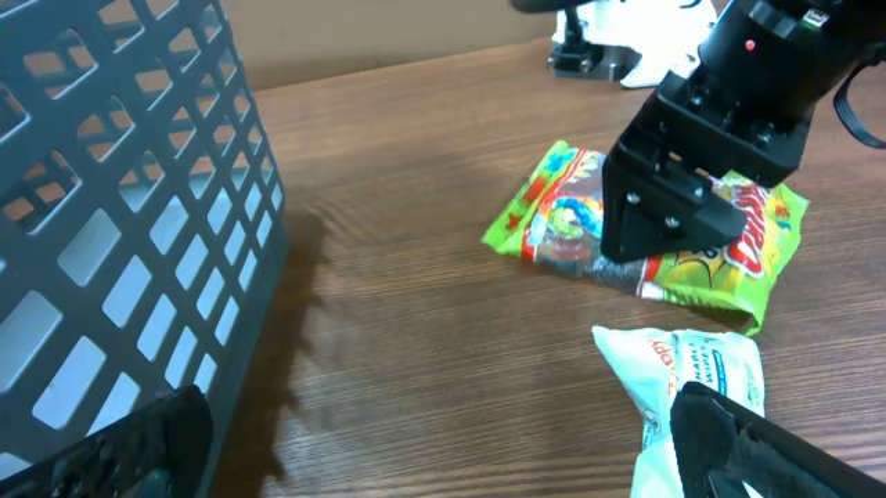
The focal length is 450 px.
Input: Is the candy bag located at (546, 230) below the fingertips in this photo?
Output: No.
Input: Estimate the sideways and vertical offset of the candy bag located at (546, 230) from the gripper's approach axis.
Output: Shift 0.067m right and 0.047m down.
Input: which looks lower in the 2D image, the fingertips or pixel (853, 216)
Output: The fingertips are lower in the 2D image.
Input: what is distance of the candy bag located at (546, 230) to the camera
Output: I'd say 0.298m.
